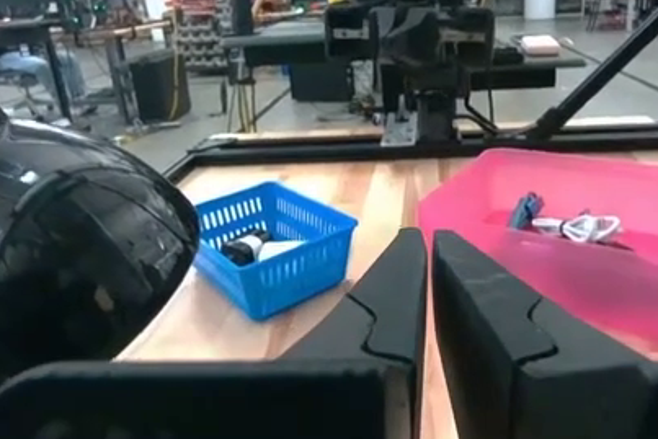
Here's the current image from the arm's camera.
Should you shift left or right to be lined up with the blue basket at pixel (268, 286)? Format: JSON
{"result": "left"}
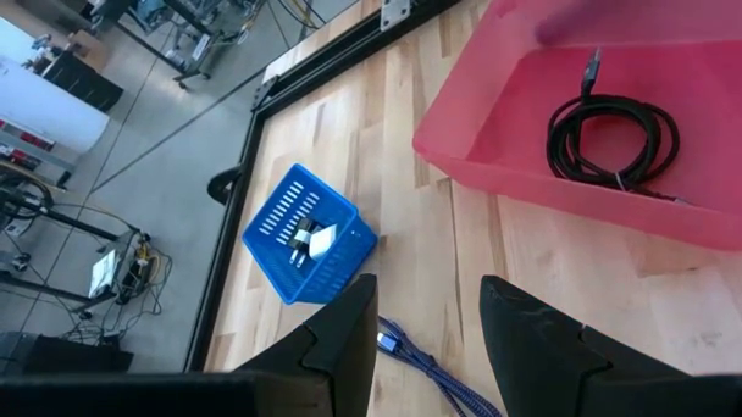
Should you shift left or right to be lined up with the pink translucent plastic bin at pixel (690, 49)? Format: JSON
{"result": "right"}
